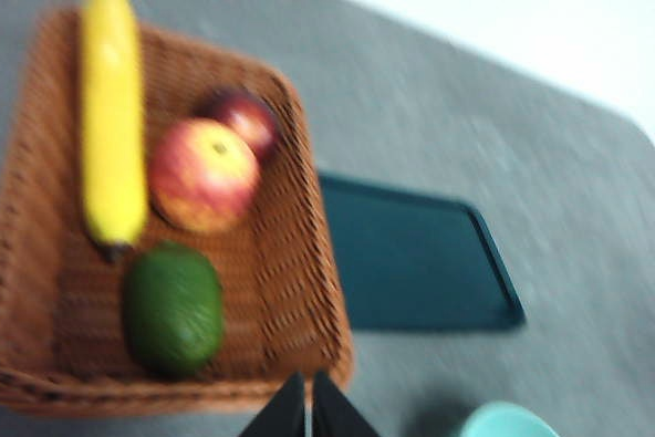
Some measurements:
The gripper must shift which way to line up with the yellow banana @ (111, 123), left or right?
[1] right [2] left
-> 2
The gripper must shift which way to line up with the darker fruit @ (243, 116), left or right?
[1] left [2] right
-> 1
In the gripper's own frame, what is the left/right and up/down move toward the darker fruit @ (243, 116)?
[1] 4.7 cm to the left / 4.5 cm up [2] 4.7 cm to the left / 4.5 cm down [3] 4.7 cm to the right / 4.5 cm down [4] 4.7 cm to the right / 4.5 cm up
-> 1
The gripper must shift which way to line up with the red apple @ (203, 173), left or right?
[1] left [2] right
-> 1
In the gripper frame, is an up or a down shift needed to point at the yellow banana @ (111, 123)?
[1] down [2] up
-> 2
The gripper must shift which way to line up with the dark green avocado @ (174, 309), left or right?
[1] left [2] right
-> 1
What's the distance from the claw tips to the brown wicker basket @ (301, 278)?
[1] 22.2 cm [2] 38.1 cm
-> 1
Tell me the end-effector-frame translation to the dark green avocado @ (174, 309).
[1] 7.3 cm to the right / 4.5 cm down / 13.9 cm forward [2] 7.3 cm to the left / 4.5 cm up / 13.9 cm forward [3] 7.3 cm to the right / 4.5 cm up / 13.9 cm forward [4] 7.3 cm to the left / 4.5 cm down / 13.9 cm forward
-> 4
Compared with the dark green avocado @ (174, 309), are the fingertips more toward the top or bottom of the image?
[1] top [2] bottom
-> 2
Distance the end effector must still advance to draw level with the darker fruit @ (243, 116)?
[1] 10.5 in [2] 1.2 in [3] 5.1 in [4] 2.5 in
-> 1
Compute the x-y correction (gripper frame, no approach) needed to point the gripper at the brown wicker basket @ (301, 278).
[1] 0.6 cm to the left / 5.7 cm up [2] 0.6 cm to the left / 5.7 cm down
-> 2
